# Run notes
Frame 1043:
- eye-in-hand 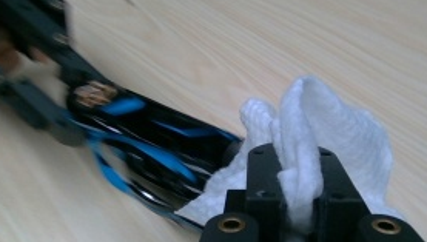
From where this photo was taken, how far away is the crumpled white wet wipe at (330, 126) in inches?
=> 4.7 inches
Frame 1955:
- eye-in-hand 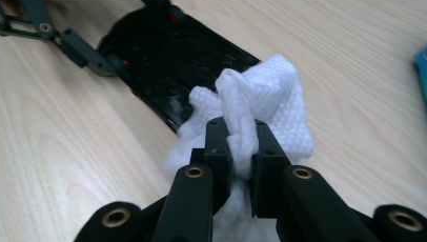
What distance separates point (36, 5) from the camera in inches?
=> 5.2 inches
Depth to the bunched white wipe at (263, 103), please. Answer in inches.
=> 4.0 inches
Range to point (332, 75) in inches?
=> 7.6 inches
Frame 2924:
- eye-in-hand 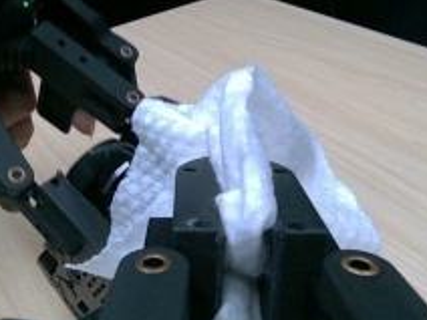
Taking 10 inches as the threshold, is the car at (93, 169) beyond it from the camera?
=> nope
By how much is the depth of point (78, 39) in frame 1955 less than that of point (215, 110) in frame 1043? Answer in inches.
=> 4.0 inches
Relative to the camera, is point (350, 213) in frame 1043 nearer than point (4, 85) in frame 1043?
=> yep
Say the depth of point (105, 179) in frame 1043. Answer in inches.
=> 8.3 inches
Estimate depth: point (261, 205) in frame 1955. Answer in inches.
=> 3.0 inches
